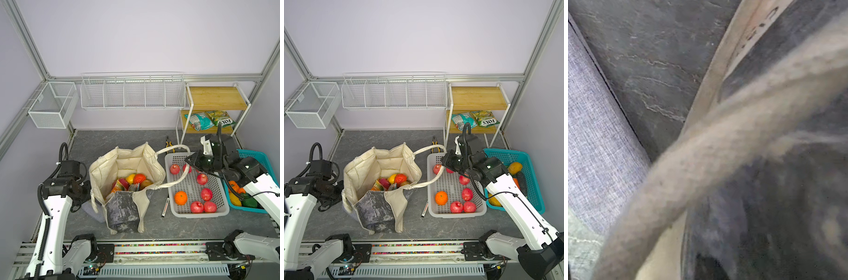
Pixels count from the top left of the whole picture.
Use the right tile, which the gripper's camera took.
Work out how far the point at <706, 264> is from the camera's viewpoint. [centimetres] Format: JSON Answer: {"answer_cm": 9.9}
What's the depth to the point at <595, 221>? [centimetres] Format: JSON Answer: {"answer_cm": 23.9}
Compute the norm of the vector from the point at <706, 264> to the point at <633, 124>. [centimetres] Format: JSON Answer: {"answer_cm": 17.2}
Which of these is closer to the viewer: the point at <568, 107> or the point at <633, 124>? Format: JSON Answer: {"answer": "point at <568, 107>"}
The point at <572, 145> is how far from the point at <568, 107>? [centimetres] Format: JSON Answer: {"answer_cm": 2.5}
